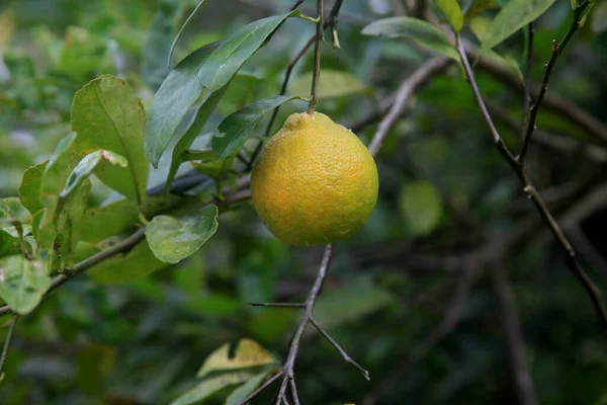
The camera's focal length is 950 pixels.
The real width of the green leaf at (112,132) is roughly 0.042 metres.
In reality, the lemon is 0.069 metres wide.
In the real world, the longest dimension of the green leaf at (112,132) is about 0.073 metres.
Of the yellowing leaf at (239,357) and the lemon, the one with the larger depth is the yellowing leaf.
